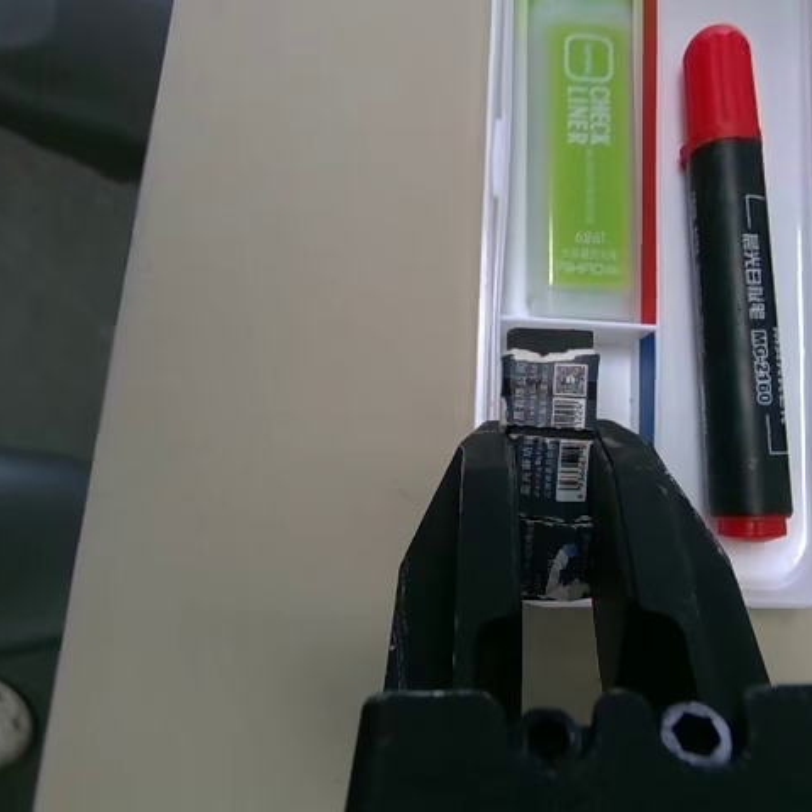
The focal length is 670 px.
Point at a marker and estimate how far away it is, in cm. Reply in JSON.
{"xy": [750, 495], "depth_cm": 15.0}
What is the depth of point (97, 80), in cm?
30.8
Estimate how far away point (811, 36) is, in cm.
17.7
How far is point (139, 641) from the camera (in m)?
0.14
